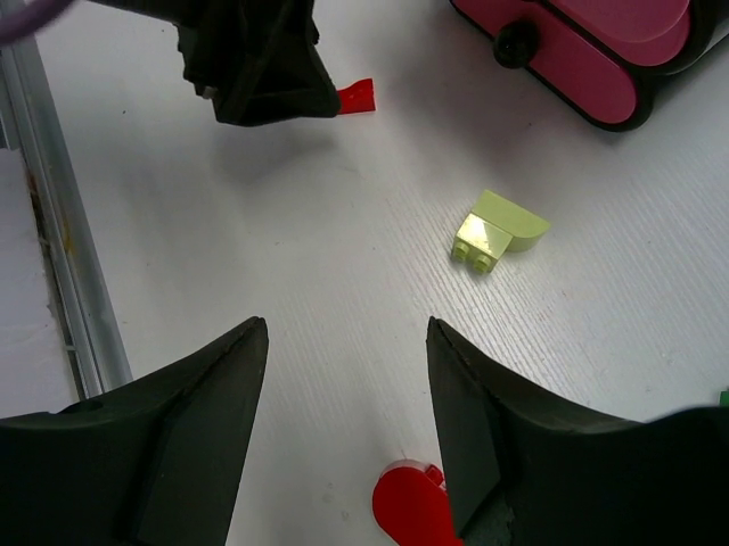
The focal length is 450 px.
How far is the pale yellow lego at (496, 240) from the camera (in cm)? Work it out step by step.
True size ≈ 4.9 cm
Edges: (479, 272), (516, 206)
Size in pixels = sqrt((516 - 479)^2 + (272 - 206)^2) = 76 px
Depth = focal length * true size / size in pixels = 450 * 4.9 / 76 = 29.0 cm
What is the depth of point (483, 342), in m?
0.295
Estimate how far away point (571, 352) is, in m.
0.287
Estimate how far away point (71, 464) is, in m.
0.052
